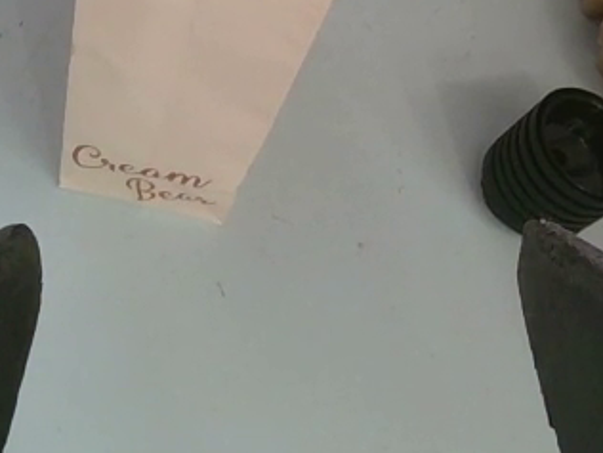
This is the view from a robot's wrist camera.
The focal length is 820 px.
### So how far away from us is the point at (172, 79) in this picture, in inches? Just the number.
16.3

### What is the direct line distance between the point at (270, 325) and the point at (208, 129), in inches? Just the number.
5.7

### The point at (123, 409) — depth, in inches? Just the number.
19.0

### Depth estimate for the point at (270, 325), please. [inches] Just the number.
20.9

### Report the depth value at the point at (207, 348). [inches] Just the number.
20.1

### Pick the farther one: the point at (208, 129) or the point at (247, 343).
point at (247, 343)

